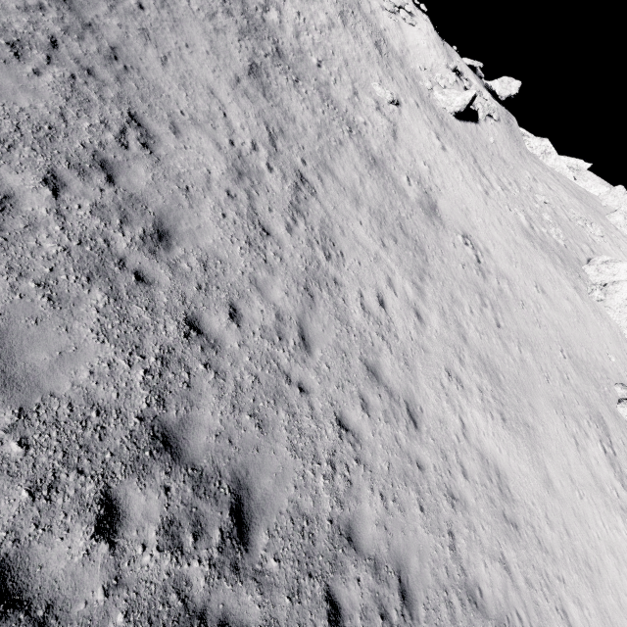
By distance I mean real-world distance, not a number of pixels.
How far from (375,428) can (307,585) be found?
368 centimetres

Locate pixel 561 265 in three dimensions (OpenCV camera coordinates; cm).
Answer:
(1822, -356, 2300)

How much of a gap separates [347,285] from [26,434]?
331 inches

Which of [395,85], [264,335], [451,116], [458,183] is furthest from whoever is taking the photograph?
[451,116]

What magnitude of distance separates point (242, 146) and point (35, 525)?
34.9ft

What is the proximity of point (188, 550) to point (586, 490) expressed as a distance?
1515cm

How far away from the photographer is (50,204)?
5.57 meters

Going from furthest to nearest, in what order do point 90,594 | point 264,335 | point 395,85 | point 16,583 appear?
1. point 395,85
2. point 264,335
3. point 90,594
4. point 16,583

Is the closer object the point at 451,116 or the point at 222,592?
the point at 222,592

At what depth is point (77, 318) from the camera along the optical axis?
5.01 m

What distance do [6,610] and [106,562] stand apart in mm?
897

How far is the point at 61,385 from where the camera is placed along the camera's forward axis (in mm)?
4473

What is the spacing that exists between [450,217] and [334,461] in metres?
16.0

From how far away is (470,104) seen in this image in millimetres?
28328

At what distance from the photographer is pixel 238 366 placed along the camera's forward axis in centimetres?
652

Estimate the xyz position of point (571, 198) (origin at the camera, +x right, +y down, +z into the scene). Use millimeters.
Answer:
(29026, -12943, 35250)

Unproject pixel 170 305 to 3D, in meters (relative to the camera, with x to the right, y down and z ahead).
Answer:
(-2.81, -0.16, 6.18)

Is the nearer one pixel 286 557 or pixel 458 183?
pixel 286 557

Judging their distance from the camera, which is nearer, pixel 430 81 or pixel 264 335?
pixel 264 335

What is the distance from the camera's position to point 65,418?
433 centimetres

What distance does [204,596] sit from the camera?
4.40 m

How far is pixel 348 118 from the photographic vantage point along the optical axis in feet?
56.7

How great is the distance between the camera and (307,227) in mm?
10672
